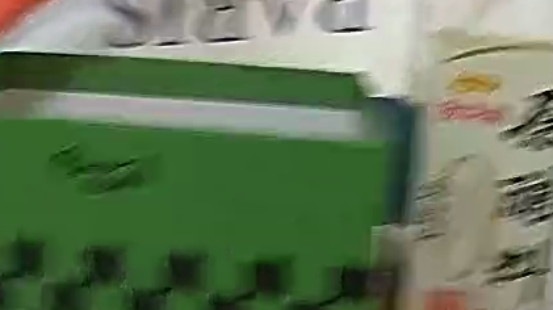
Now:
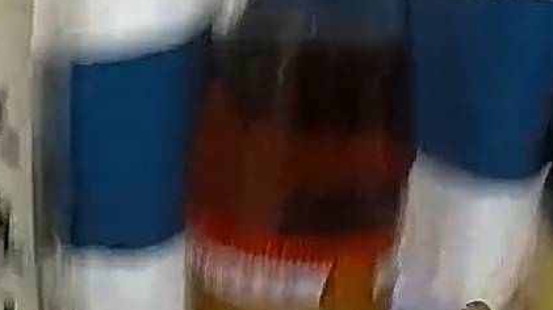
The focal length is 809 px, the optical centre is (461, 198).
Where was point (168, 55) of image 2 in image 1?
out of view
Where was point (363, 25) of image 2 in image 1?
out of view
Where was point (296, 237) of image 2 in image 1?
out of view
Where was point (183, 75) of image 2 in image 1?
out of view
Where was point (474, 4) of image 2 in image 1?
out of view
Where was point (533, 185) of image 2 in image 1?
out of view
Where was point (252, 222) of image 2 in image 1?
out of view
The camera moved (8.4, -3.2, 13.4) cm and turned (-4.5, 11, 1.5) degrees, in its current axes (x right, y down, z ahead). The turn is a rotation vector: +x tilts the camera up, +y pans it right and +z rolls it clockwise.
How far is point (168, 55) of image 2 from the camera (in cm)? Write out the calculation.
In image 1: out of view, so can't triangulate
Depth: about 20.4 cm
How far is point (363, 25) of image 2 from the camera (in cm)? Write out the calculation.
In image 1: out of view, so can't triangulate
Depth: about 20.1 cm
